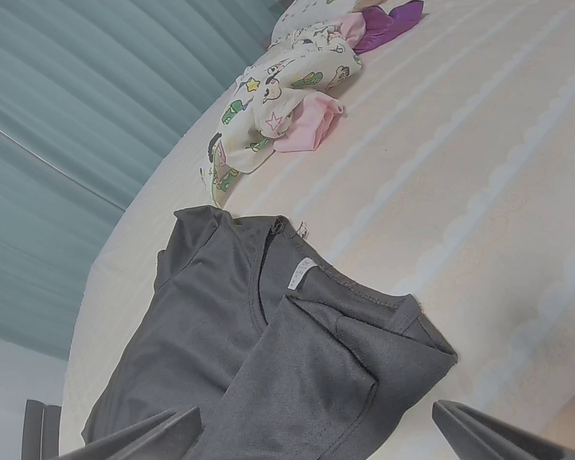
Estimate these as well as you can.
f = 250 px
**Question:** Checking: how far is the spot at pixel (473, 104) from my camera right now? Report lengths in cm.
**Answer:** It's roughly 20.7 cm from the lens.

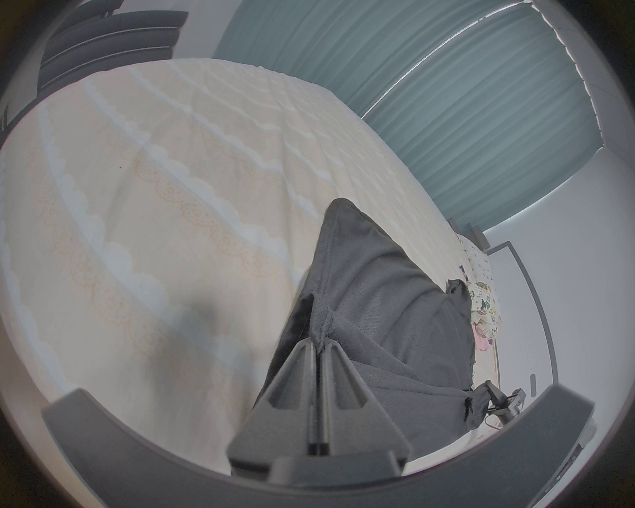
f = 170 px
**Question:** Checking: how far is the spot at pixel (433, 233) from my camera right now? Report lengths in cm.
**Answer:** It's roughly 56.0 cm from the lens.

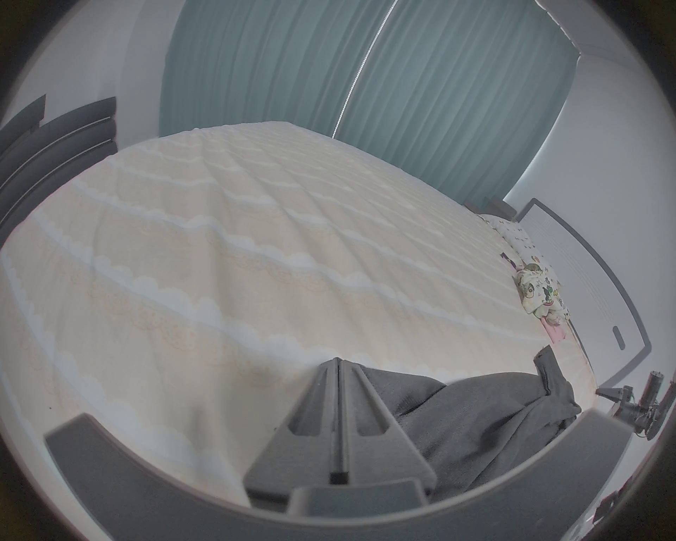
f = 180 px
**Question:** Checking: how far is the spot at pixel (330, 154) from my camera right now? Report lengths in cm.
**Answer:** It's roughly 52.3 cm from the lens.

